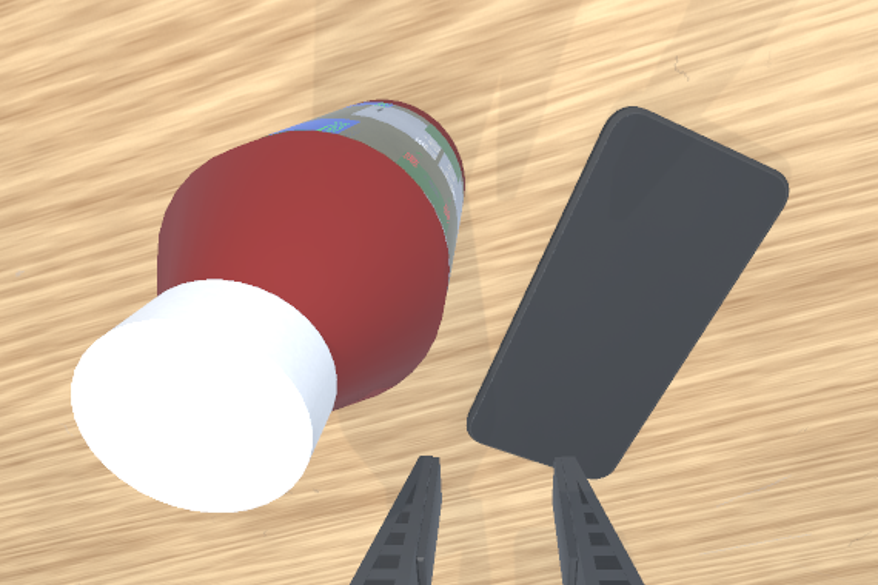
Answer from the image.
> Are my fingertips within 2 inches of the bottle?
No.
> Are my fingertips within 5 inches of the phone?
Yes.
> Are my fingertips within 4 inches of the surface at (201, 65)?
No.
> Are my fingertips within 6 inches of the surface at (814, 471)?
No.
